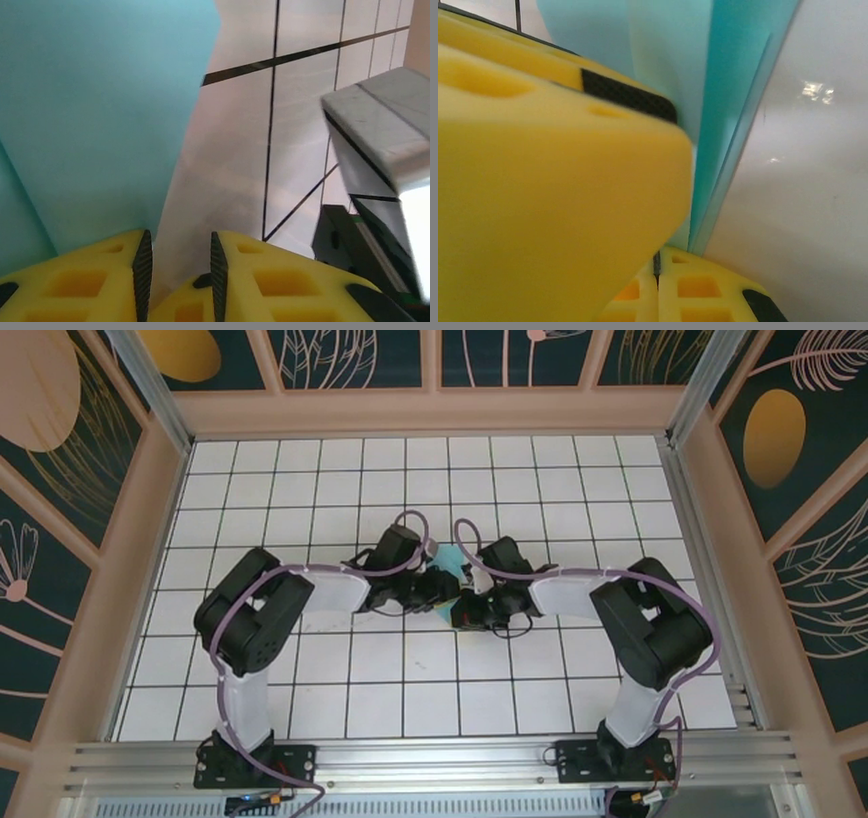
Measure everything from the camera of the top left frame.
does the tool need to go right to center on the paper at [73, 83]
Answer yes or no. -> no
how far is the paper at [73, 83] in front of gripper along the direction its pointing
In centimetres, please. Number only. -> 0.9
